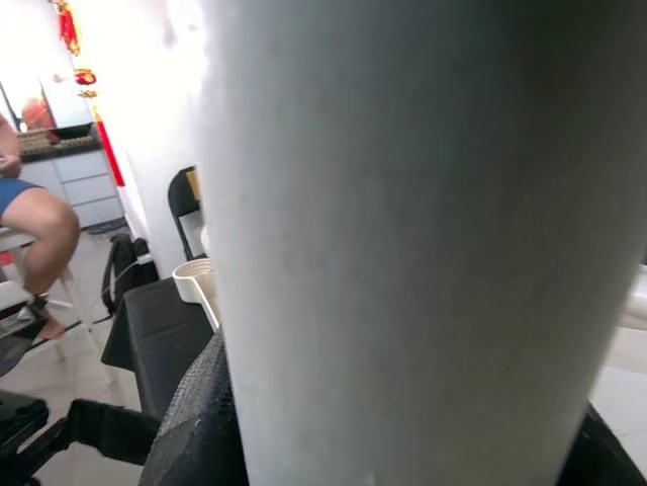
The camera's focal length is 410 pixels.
What depth would a depth sensor at the camera report for point (x=150, y=300) (centimetres)? No need to be exact. Reply in plain English.
Answer: Point (x=150, y=300) is at a depth of 71 cm.
From where the camera stands, is point (x=577, y=184) or point (x=192, y=403) closer? Reply in plain English.
Answer: Between point (x=192, y=403) and point (x=577, y=184), the nearer to the camera turns out to be point (x=577, y=184).
Tell me the distance from the viewpoint to point (x=543, y=262). Report lengths in centimetres. No need to be exact. Reply in plain English.
Answer: In camera coordinates, point (x=543, y=262) has a depth of 5 cm.
What's the range from the camera to point (x=246, y=168) (centimetres)? No need to be exact. Reply in plain English.
Answer: The distance from the camera to point (x=246, y=168) is 5 cm.
What distance is point (x=510, y=254) from the camera at (centimetres)? No need to be exact. Reply in plain English.
Answer: Point (x=510, y=254) has a depth from the camera of 4 cm.
